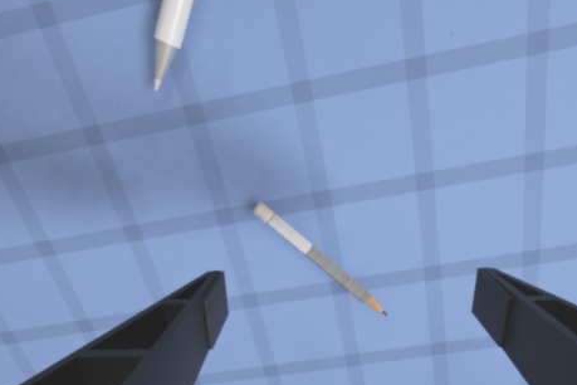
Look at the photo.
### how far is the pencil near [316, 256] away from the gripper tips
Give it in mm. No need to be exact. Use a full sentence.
The Euclidean distance from the gripper fingertips to the pencil near [316, 256] is 66 millimetres.

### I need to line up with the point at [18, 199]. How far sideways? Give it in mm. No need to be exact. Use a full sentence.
The lateral shift required before the jaws line up with the point at [18, 199] is 175 millimetres left.

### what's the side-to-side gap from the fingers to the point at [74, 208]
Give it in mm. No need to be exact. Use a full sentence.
The arm's lateral step to align the jaws with the point at [74, 208] is 144 millimetres left.

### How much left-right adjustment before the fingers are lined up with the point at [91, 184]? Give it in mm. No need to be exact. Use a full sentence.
Measured left/right from the fingertips, the point at [91, 184] sits 132 millimetres left.

